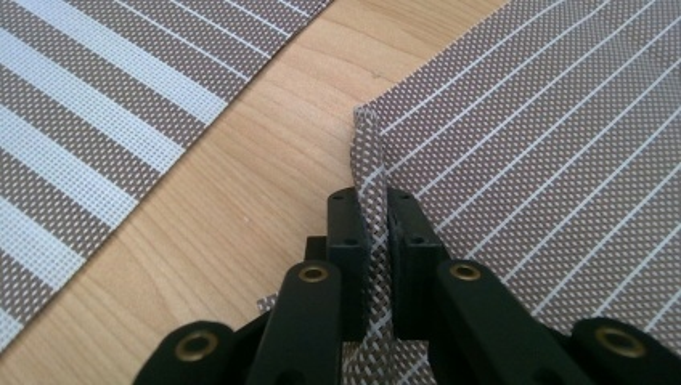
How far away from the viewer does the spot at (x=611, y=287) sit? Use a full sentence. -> The range from the camera to the spot at (x=611, y=287) is 3.7 in.
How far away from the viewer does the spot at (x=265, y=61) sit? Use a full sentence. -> The range from the camera to the spot at (x=265, y=61) is 5.2 in.
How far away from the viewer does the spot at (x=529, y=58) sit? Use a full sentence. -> The range from the camera to the spot at (x=529, y=58) is 5.0 in.
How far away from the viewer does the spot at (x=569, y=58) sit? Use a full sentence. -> The range from the camera to the spot at (x=569, y=58) is 5.0 in.
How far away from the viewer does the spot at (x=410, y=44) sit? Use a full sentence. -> The range from the camera to the spot at (x=410, y=44) is 5.5 in.
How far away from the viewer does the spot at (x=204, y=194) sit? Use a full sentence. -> The range from the camera to the spot at (x=204, y=194) is 4.6 in.
